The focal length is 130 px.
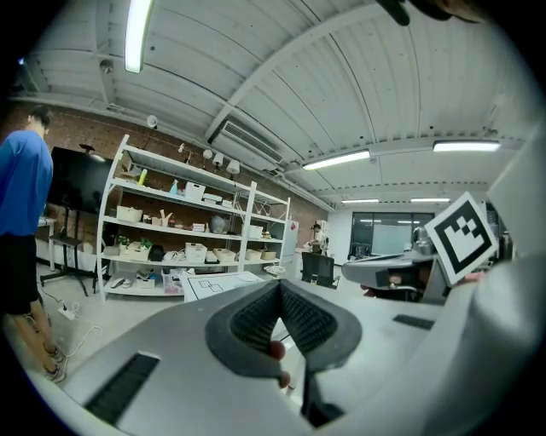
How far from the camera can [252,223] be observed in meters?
3.005

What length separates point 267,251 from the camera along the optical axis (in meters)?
2.747

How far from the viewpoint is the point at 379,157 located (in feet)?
6.771

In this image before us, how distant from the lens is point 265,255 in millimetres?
2505

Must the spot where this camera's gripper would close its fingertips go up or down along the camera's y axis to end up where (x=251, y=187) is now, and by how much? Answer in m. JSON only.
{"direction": "up", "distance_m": 0.580}

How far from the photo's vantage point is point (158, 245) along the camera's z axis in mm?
1482

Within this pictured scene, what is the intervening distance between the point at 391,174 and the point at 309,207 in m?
2.884

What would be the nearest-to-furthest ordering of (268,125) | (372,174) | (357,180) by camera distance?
(268,125) → (372,174) → (357,180)

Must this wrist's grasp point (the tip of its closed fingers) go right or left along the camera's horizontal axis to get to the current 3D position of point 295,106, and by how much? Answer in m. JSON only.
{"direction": "right", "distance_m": 0.273}

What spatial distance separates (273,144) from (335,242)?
487.6cm

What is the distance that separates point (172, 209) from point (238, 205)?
120.9 cm

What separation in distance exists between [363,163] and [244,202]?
2.801 metres

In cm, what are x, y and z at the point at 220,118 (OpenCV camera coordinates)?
(-84.3, -152.0, 160.6)

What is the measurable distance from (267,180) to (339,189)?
245.4 cm

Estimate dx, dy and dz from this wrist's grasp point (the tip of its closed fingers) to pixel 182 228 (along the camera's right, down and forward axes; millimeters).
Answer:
(-1276, 96, 1440)

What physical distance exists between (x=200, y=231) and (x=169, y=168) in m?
1.063

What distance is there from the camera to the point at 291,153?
267.3 centimetres

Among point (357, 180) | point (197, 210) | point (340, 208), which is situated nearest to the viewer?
point (197, 210)

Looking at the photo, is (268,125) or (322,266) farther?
(268,125)

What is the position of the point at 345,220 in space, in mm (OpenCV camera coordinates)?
(3147, 106, 5391)

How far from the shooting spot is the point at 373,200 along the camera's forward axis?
3.491 meters

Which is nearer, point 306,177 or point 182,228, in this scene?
point 182,228

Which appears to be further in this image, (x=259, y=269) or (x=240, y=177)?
(x=259, y=269)

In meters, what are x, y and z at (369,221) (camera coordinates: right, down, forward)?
(4.039, 0.174, 4.851)

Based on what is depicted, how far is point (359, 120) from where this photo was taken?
4.738 feet

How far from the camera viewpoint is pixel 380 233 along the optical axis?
4499 mm

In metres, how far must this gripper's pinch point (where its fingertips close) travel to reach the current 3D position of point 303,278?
2.091
